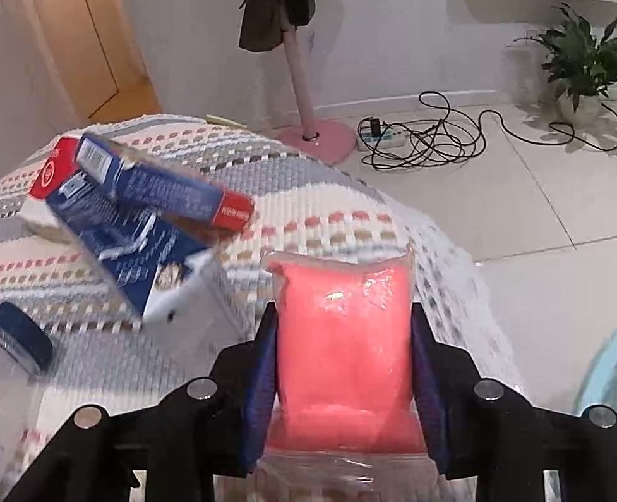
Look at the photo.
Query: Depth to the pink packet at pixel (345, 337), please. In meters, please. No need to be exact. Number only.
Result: 0.10
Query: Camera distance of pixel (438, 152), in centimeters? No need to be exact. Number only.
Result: 138
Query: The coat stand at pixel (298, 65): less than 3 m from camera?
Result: yes
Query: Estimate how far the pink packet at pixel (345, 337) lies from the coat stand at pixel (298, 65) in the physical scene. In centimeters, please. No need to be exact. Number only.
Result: 139
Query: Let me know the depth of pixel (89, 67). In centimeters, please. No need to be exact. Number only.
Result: 239
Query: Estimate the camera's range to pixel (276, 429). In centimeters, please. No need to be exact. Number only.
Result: 9
